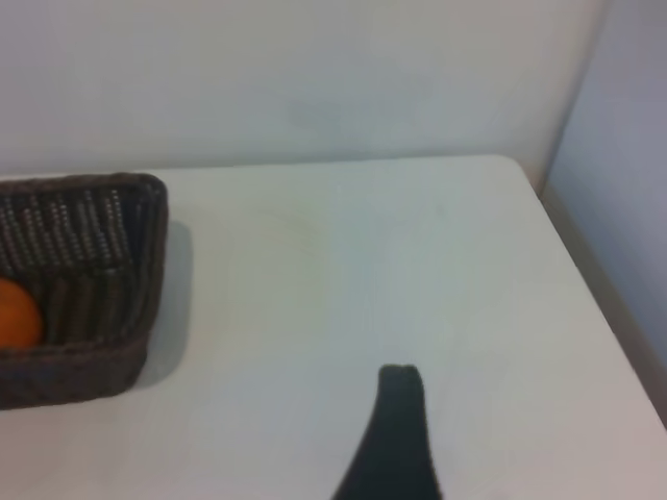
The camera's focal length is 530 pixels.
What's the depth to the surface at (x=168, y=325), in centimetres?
The depth is 51.7 cm.
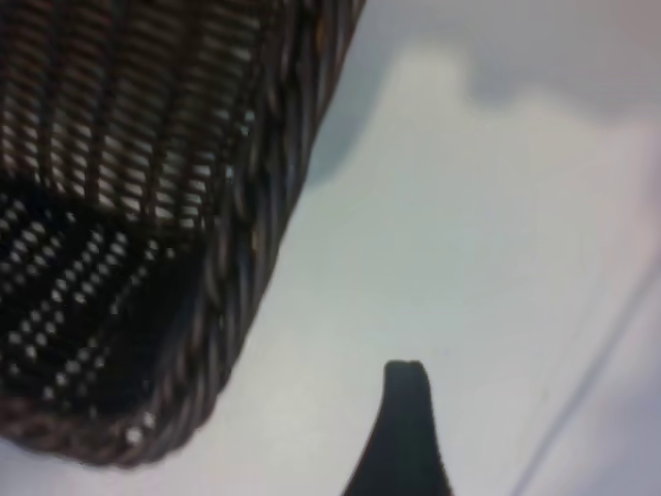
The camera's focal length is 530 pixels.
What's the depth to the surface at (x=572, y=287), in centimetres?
The depth is 28.7 cm.
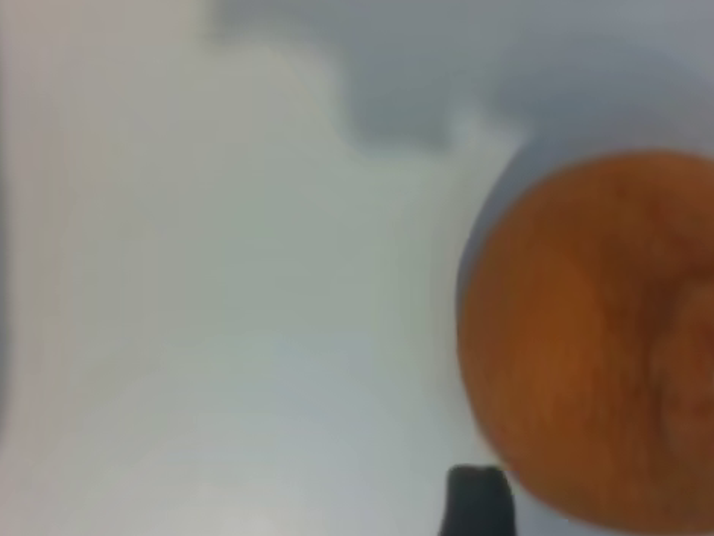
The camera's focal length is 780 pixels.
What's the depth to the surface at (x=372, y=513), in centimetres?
The depth is 22.2 cm.
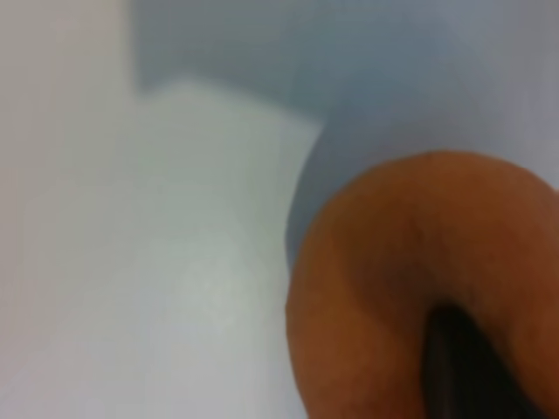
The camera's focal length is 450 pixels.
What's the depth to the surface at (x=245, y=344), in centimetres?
The depth is 19.0 cm.
